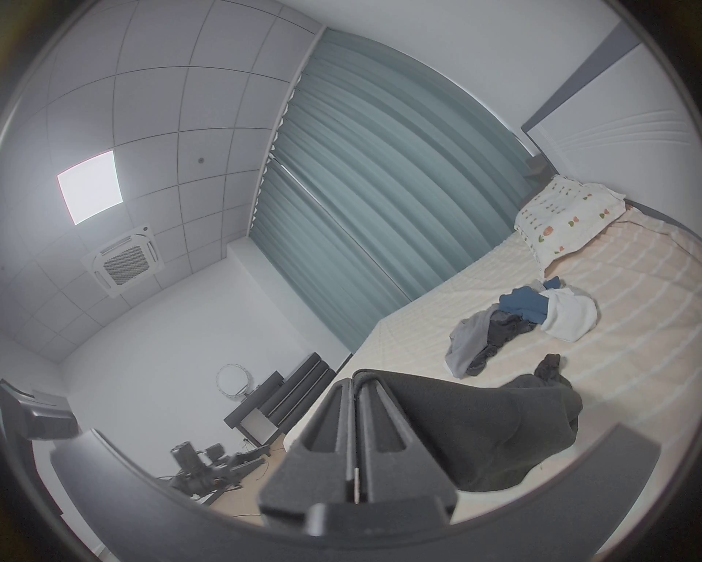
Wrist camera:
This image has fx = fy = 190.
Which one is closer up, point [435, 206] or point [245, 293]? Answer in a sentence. Pretty sure it's point [435, 206].
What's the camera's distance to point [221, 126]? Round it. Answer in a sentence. Its depth is about 1.3 m.
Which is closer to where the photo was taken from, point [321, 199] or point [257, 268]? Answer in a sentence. It's point [321, 199].
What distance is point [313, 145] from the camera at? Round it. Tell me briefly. About 1.8 m from the camera.
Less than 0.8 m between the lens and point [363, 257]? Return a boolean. False
